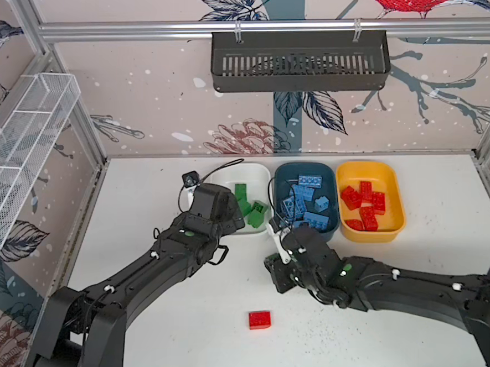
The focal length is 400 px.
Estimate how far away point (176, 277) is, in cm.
60.7
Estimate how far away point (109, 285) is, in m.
0.498
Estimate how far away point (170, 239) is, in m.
0.648
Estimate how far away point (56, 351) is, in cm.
45.4
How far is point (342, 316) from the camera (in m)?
0.913
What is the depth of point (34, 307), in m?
0.947
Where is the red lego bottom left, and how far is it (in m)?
(258, 320), 0.893 m
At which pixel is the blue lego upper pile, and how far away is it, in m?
(316, 182), 1.150 m
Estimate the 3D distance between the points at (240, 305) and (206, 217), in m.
0.312
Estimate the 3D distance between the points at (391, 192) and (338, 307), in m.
0.546
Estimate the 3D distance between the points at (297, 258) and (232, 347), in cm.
31.8
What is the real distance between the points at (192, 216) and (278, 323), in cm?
35.1
